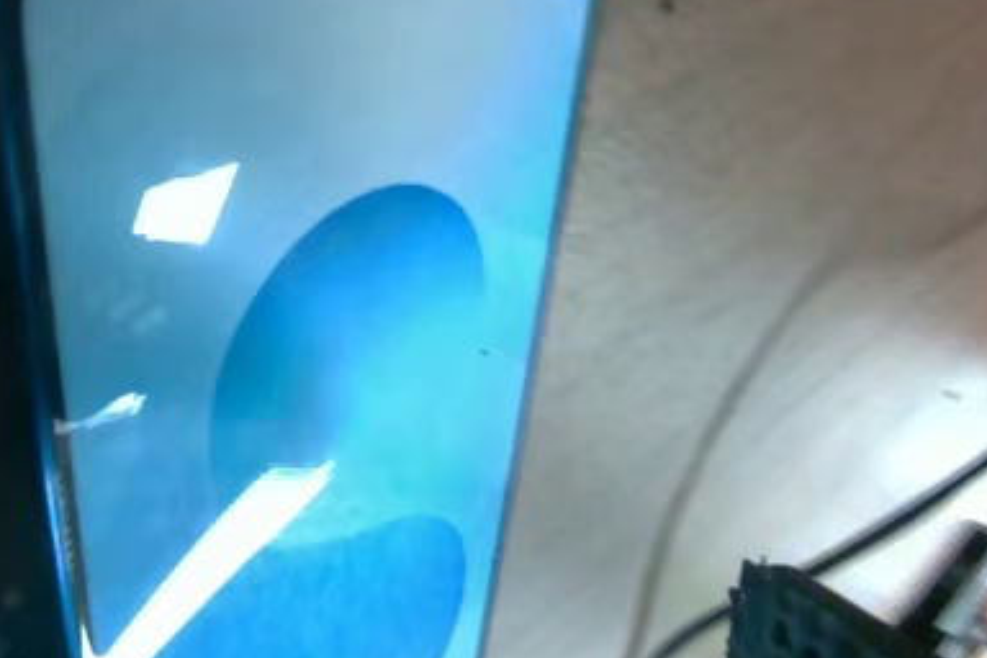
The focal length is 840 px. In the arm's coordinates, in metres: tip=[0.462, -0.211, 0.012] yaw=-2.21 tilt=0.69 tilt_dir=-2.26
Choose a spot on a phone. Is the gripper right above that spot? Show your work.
Phone: pixel (296, 361)
Going straight down, the gripper lands at: (339, 531)
Error right in the image ≈ -0.004 m
Error up in the image ≈ 0.028 m
Image right, in the arm's axes = (cos(yaw), sin(yaw)) = (cos(-2.21), sin(-2.21)) = (-0.597, -0.803)
Image up, in the arm's axes = (-sin(yaw), cos(yaw)) = (0.803, -0.597)
Move = error right × image right + error up × image up = -0.004 × (-0.597, -0.803) + 0.028 × (0.803, -0.597) = (0.025, -0.014) m
New position = tip + move = (0.462, -0.211) + (0.025, -0.014) = (0.487, -0.225) m
Length of the move = √(0.025² + (-0.014)²) = 0.029 m
Lined up (within 0.02 m)? 0.029 ≥ 0.02, so no
